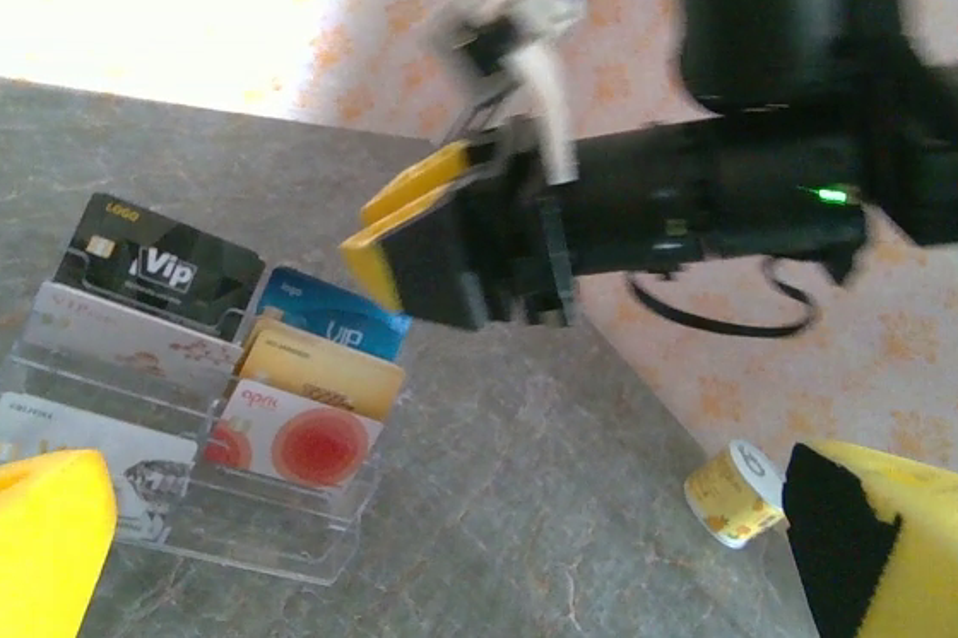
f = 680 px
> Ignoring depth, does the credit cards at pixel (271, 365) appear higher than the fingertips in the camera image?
yes
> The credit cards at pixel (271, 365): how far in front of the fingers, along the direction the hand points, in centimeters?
22.4
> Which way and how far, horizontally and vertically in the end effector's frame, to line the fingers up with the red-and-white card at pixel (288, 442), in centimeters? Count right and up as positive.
-8.9, -19.6
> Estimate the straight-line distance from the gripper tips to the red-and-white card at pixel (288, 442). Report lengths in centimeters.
30.3
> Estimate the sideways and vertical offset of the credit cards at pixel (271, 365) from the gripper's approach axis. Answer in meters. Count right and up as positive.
-0.097, -0.152
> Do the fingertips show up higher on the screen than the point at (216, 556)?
yes
